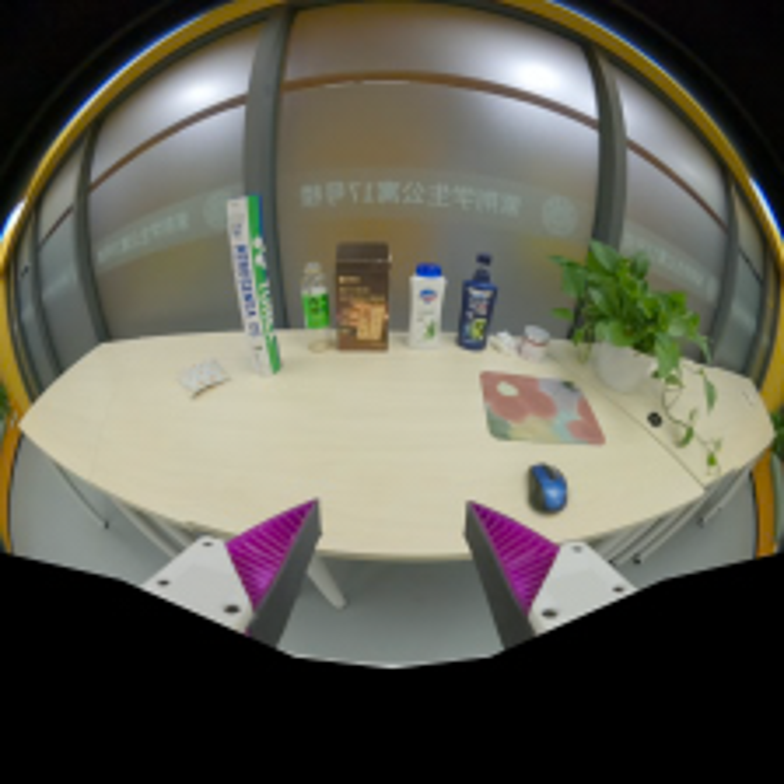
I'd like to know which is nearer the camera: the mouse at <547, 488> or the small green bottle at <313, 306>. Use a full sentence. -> Of the mouse at <547, 488> and the small green bottle at <313, 306>, the one in front from the camera's view is the mouse.
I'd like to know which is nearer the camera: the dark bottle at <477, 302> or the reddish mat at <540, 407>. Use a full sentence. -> Of the dark bottle at <477, 302> and the reddish mat at <540, 407>, the one in front from the camera's view is the reddish mat.
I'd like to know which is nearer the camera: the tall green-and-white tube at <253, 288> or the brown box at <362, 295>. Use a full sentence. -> Of the tall green-and-white tube at <253, 288> and the brown box at <362, 295>, the one in front from the camera's view is the tall green-and-white tube.
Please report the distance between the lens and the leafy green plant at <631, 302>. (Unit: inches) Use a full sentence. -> The leafy green plant at <631, 302> sits 20.2 in from the camera.
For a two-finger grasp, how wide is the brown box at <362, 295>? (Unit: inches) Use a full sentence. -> For the brown box at <362, 295>, the width is 4.2 in.
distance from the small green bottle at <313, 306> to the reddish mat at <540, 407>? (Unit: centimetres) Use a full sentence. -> The small green bottle at <313, 306> and the reddish mat at <540, 407> sit about 53.4 cm from each other.
